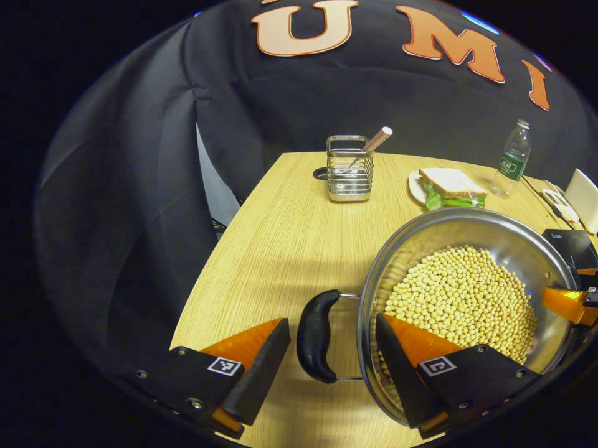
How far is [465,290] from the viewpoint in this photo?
0.467 ft

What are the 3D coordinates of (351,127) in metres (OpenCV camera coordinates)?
(0.142, -0.322, 0.499)

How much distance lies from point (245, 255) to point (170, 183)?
42.6cm

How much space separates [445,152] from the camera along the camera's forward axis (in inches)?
17.76

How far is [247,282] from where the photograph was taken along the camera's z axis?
0.672 feet

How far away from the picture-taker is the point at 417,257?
0.587 ft

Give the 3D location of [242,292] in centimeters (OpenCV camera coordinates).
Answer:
(-6.3, 8.2, 19.4)

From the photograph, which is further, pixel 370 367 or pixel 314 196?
pixel 314 196

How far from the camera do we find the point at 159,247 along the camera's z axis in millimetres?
477

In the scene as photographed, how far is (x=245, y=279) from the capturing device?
0.21 m

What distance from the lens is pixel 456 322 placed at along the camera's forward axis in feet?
0.40

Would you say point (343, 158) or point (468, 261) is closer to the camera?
point (468, 261)

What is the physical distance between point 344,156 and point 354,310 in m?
0.23

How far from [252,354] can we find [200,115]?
2.229ft

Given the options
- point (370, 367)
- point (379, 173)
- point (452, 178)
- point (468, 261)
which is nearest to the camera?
point (370, 367)

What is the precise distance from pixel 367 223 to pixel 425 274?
0.382ft

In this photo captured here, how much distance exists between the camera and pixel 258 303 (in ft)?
0.60
